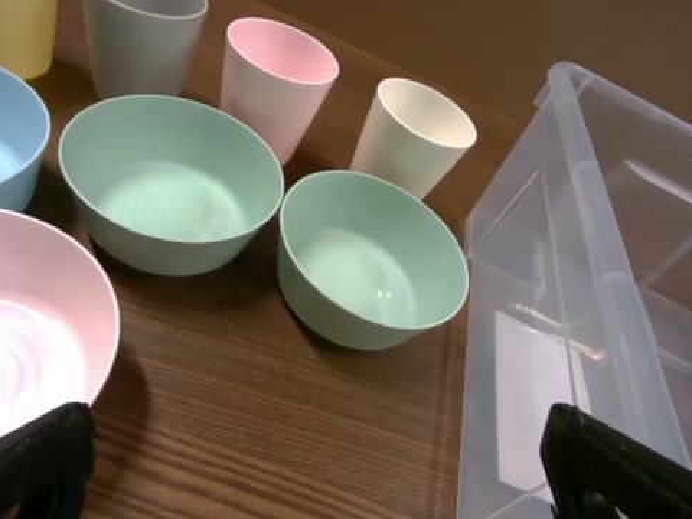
> In this picture, how far from the camera is pixel (495, 28)? No need to be exact.
Close to 538 millimeters.
> From where this photo was taken, how far away is pixel (304, 251)? No need to be exact.
Around 302 millimeters.
> Of pixel (558, 49) and pixel (313, 41), which lies nearer to the camera?
Pixel (313, 41) is in front.
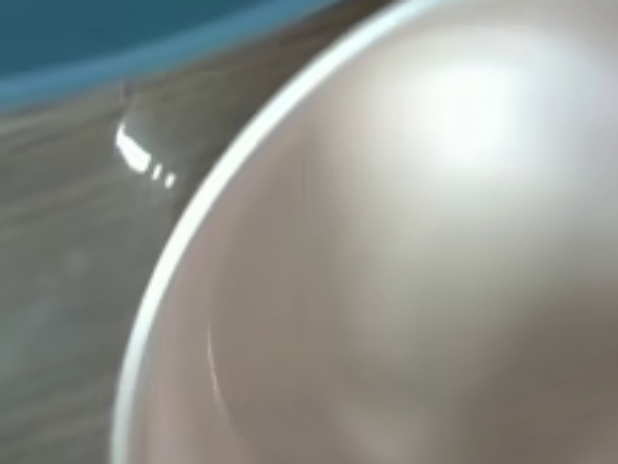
> In this picture, how far from the camera is pixel (24, 459)? No need to be exact.
Close to 159 millimeters.
> From where this photo was taken, how far away is pixel (106, 200)? No need to be exact.
Around 150 millimeters.
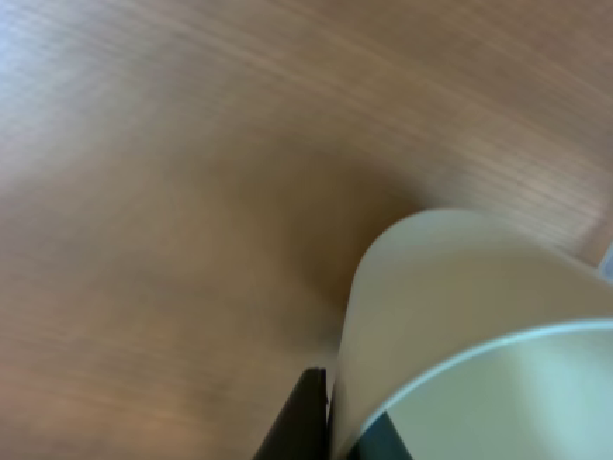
> In this picture, how far from the camera is pixel (100, 405)? No need to be exact.
Close to 139 millimeters.
> From where this photo was taken, how far away is pixel (160, 215)? No need to be exact.
Around 133 millimeters.
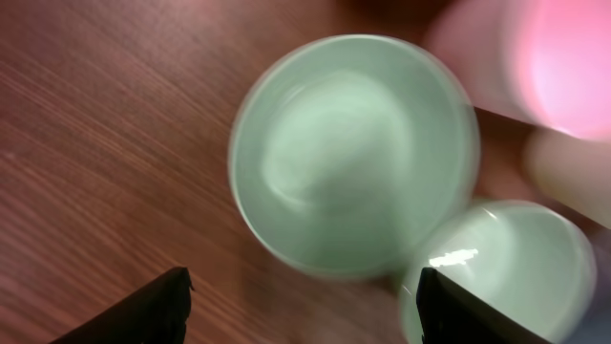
> In this picture, how far from the camera is pixel (59, 53)? No need to be exact.
Close to 162 millimeters.
> From where this photo was taken, how far away is pixel (521, 312)? No need to be exact.
Around 207 millimeters.
